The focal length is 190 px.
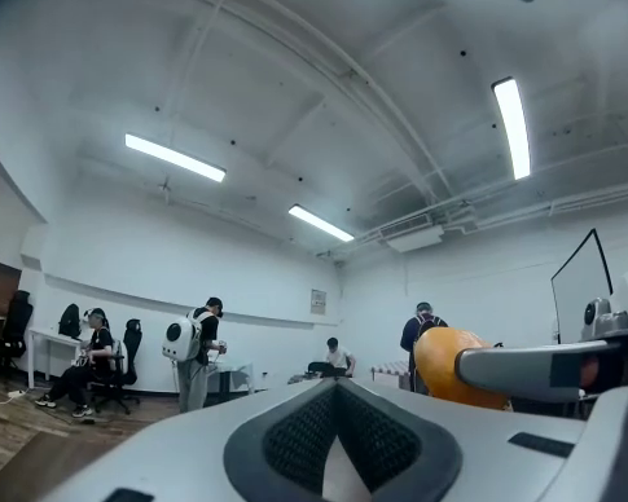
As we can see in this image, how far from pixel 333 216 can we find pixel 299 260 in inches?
53.01

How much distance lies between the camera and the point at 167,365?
251.1cm

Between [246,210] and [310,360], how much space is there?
351.4 cm

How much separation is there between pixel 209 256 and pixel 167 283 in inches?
34.11

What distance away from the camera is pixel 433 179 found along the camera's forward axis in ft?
9.314

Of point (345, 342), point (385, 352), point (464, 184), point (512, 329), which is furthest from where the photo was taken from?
point (345, 342)

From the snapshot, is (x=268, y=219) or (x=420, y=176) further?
(x=268, y=219)

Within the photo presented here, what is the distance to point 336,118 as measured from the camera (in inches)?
88.70

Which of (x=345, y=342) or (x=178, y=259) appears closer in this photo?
(x=178, y=259)

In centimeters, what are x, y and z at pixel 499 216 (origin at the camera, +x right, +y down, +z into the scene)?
(276.2, -62.3, 224.8)

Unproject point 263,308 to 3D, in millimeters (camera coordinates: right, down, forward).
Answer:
(-1033, 1142, 3799)

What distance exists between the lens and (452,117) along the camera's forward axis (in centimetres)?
188.7

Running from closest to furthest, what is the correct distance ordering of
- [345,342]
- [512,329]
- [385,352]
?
[512,329] < [385,352] < [345,342]

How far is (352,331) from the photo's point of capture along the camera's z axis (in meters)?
4.344

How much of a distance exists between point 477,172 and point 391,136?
5.450 ft

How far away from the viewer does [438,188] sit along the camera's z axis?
2974mm

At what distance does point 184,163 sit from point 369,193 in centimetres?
282.2

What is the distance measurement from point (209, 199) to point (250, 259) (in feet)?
4.524

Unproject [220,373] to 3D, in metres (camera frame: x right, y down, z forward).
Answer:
(-1.484, 1.827, 2.542)

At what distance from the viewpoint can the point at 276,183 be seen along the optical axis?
3239mm

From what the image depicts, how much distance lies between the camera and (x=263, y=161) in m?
2.913

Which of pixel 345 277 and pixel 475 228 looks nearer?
pixel 475 228

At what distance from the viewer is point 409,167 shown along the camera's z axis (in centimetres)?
255.8
